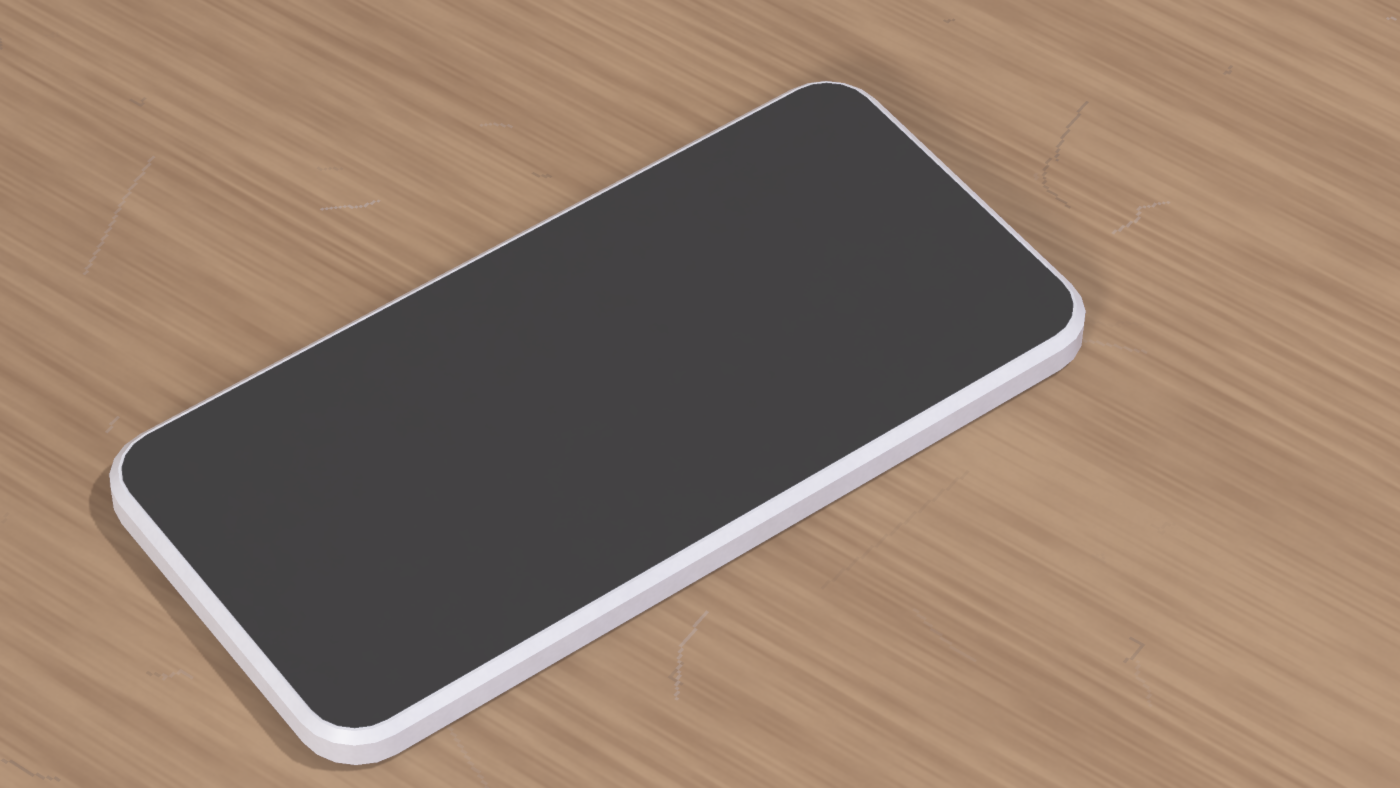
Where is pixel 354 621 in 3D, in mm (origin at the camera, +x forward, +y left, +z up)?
(644, 52, -34)

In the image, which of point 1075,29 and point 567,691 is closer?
point 567,691

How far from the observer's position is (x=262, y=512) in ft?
2.158

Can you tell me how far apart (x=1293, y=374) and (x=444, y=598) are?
5.71 inches

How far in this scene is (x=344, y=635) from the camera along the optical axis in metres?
0.643

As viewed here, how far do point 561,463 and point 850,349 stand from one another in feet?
0.169

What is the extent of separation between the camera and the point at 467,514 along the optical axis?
658 mm

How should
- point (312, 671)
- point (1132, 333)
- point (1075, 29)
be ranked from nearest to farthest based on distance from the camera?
point (312, 671), point (1132, 333), point (1075, 29)

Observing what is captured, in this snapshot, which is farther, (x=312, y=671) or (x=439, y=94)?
(x=439, y=94)

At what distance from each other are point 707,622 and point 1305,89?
0.506 feet

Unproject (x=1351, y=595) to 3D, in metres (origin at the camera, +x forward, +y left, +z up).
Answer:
(0.659, -0.101, -0.031)

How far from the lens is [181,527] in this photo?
25.82 inches

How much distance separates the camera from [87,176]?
0.715 metres

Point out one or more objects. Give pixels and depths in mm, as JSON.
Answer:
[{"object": "phone", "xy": [590, 417], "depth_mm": 671}]

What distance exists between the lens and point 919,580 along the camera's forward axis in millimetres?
661

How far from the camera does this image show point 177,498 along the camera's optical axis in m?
0.660

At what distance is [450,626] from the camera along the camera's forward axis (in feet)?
2.112

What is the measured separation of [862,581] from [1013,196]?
86 millimetres
